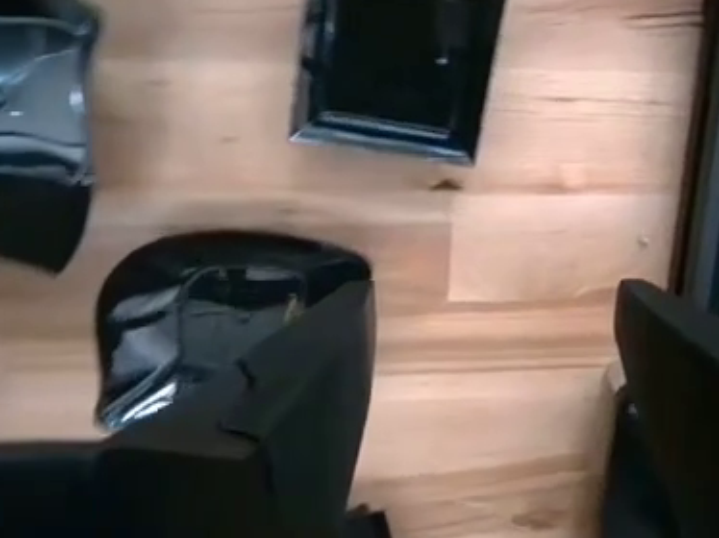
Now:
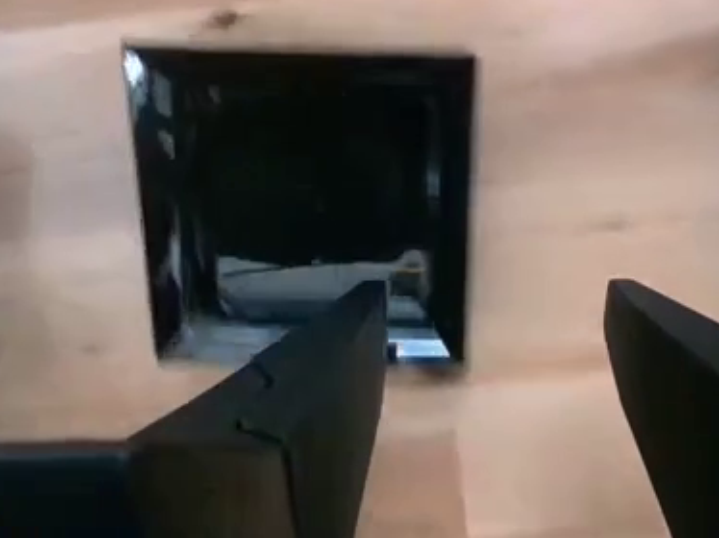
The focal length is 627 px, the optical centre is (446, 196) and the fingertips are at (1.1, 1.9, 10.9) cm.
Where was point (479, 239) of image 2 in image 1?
[492, 96]
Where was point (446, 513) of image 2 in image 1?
[437, 278]
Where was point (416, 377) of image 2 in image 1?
[436, 181]
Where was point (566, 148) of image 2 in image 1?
[546, 48]
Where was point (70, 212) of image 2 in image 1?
[231, 45]
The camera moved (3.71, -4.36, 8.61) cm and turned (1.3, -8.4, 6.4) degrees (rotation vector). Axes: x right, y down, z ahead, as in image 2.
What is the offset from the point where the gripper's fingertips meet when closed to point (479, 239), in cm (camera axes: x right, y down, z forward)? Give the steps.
In image 1: (492, 96)
Lens distortion: small
Corrected for the turn = (492, 96) rotated by (-1.3, 8.4, -6.4) degrees = (575, 99)
Disparity in y = 99 - 239 = -140 px
Pixels from centre = 99 - 196 = -97 px
Depth = (focal length * move down - pixels from centre * move ahead) / disparity = (627 * (-4.36) - (-97) * 8.61) / (-140) = (-2733.72 - (-835.17)) / (-140) = -1898.55 / (-140) = 13.6 cm
Right of the camera = (x - centre x) * depth / focal length = (479 - 446) * 13.6 / 627 = 0.7 cm
Down from the camera = (y - centre y) * depth / focal length = (239 - 196) * 13.6 / 627 = 0.9 cm
Offset = (right, down, depth) - fingertips = (0.7, 0.9, 13.6) - (1.1, 1.9, 10.9) = (-0.4, -1.0, 2.7) cm
If I closed now, would that point be between the fingertips? no
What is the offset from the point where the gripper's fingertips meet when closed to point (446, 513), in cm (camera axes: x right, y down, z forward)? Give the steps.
In image 1: (437, 278)
Lens distortion: small
Corrected for the turn = (437, 278) rotated by (-1.3, 8.4, -6.4) degrees = (540, 289)
Disparity in y = 289 - 513 = -224 px
Pixels from centre = 289 - 196 = 93 px
Depth = (focal length * move down - pixels from centre * move ahead) / disparity = (627 * (-4.36) - 93 * 8.61) / (-224) = (-2733.72 - 800.73) / (-224) = -3534.45 / (-224) = 15.8 cm
Right of the camera = (x - centre x) * depth / focal length = (446 - 446) * 15.8 / 627 = 0.0 cm
Down from the camera = (y - centre y) * depth / focal length = (513 - 196) * 15.8 / 627 = 8.0 cm
Offset = (right, down, depth) - fingertips = (0.0, 8.0, 15.8) - (1.1, 1.9, 10.9) = (-1.1, 6.1, 4.9) cm
If I closed now, would that point be between the fingertips? no
